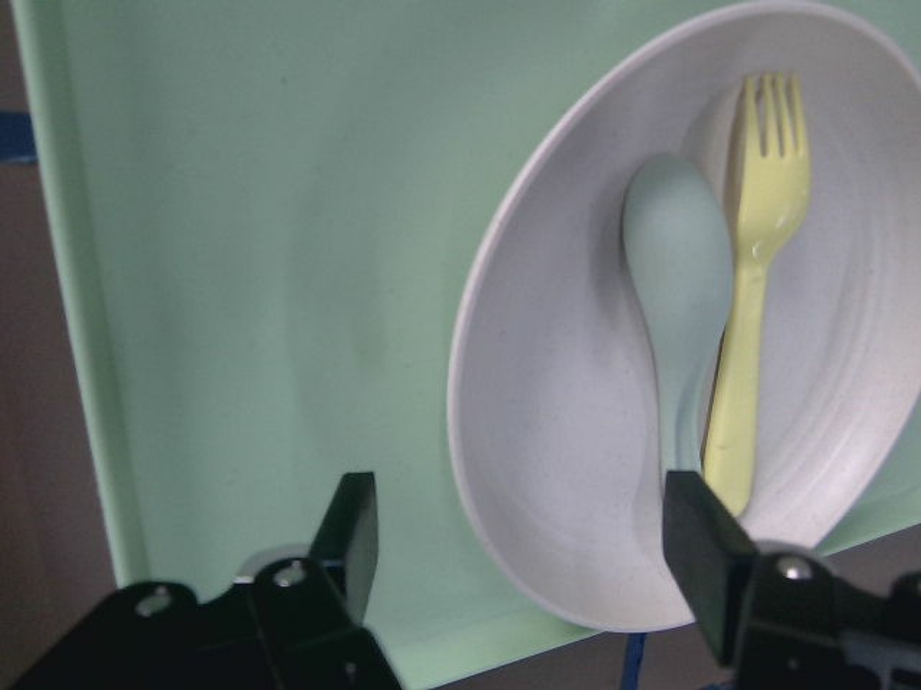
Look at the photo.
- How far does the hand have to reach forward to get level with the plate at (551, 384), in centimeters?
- Approximately 6.6 centimeters.
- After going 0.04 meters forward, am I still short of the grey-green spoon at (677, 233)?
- yep
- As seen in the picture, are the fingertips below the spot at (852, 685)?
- Nope.
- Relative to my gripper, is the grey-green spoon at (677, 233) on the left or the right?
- For the grey-green spoon at (677, 233), it's right.
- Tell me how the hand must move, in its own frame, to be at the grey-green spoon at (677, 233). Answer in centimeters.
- It's 5.1 centimeters to the right, 6.1 centimeters up and 6.5 centimeters forward in the gripper's frame.
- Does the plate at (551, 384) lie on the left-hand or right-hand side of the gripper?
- The answer is right.
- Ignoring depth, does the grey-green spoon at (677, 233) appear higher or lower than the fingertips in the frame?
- In the frame, the grey-green spoon at (677, 233) appears higher than the fingertips.
